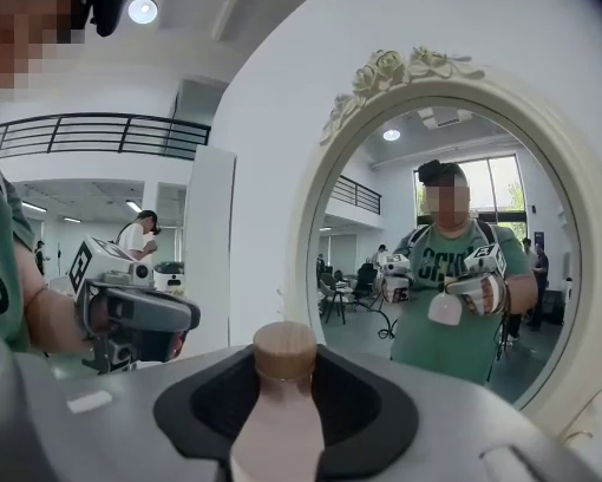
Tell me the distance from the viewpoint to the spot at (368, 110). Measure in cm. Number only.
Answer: 25.4
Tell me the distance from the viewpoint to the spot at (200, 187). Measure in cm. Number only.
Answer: 87.0
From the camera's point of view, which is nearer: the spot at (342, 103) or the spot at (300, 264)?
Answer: spot at (342, 103)
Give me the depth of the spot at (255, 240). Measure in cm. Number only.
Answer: 64.2
